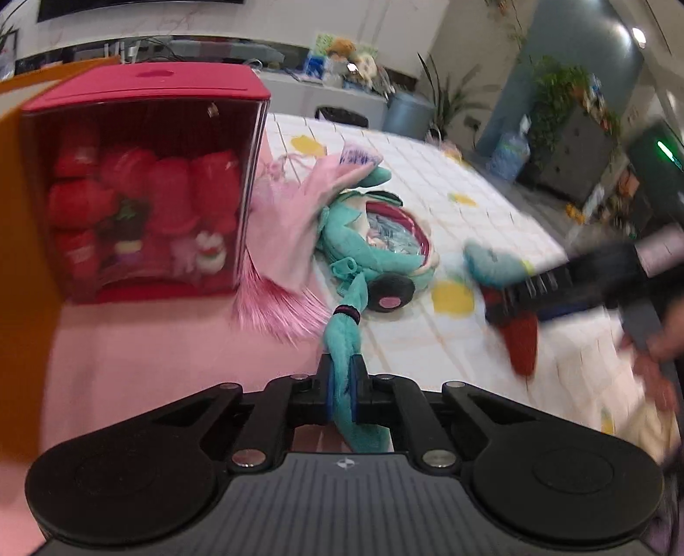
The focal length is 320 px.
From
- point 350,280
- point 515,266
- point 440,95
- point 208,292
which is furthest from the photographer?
point 440,95

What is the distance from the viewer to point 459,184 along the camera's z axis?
1.548 ft

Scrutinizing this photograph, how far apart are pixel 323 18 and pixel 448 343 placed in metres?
1.888

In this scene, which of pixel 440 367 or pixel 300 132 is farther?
pixel 300 132

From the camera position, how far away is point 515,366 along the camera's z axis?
212 millimetres

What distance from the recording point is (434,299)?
0.248 m

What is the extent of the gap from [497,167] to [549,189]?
730mm

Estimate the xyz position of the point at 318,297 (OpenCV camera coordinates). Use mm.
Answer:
(-15, 13, 209)

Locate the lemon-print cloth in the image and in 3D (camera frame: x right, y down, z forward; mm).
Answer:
[431,170], at (140, -170, 480)

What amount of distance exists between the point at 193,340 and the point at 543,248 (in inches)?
17.52

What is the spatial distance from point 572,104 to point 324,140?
2706 mm

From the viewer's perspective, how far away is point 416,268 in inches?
8.60

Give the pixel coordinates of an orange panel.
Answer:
(22, 213)

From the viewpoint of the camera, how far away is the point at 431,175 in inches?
18.26

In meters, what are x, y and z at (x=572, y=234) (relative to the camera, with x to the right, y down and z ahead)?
(1.743, -0.346, 2.004)

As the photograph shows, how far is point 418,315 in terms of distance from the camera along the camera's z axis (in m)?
0.230

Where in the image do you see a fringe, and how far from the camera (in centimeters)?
(291, 239), 21.3 centimeters

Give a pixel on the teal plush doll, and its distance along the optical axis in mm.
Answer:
(370, 244), 217 mm

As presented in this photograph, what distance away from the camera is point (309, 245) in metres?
0.220

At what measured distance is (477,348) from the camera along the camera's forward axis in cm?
22.1

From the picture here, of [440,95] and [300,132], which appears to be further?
[440,95]
